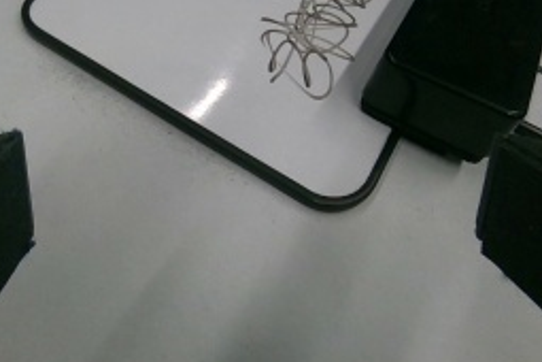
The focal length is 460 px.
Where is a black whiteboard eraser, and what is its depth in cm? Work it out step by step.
Position in the image: (449, 86)
Edge pixels: (412, 4), (535, 73)
Apparent size = √((535 − 412)² + (73 − 4)²) = 141 px
Physical size ≈ 4.8 cm
Distance = focal length × physical size ÷ apparent size = 460 × 4.8 ÷ 141 = 15.7 cm
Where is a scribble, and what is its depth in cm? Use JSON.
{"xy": [311, 35], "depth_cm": 20.5}
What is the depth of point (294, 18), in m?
0.211
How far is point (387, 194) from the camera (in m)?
0.163
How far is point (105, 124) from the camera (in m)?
0.169
